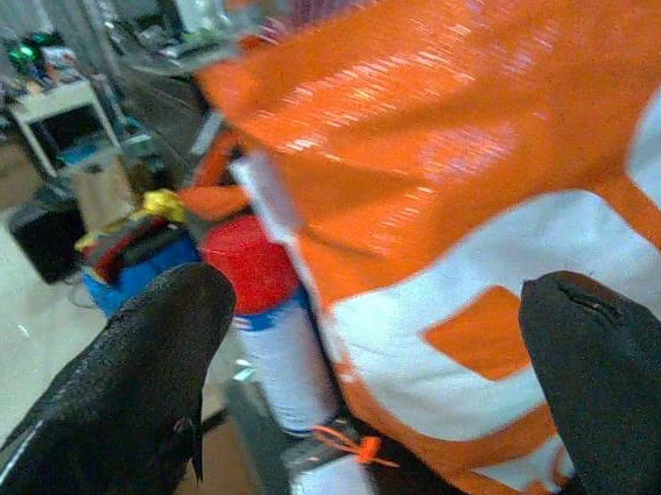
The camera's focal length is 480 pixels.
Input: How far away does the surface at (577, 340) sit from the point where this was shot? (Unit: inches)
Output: About 3.1 in.
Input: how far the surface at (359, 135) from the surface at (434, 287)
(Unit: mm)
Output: About 84 mm.
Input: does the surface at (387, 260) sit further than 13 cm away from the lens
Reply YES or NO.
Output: YES.
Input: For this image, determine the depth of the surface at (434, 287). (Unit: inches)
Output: About 9.4 in.
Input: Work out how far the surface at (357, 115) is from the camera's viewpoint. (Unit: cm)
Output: About 21.7 cm.
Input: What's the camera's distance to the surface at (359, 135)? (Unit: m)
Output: About 0.222 m.
